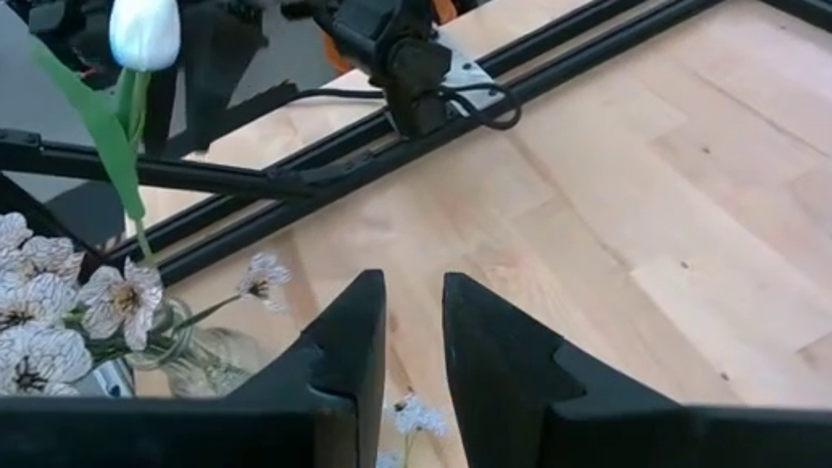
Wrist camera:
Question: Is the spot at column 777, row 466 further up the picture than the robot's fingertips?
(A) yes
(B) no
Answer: (B)

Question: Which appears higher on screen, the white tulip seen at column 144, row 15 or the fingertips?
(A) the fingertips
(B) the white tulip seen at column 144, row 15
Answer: (B)

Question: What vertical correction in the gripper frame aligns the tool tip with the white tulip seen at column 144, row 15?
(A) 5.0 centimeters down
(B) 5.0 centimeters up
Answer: (B)

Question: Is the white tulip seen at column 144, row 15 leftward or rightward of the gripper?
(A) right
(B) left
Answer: (B)

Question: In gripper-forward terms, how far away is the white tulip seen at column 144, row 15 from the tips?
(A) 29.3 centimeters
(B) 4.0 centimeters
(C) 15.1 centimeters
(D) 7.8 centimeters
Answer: (C)

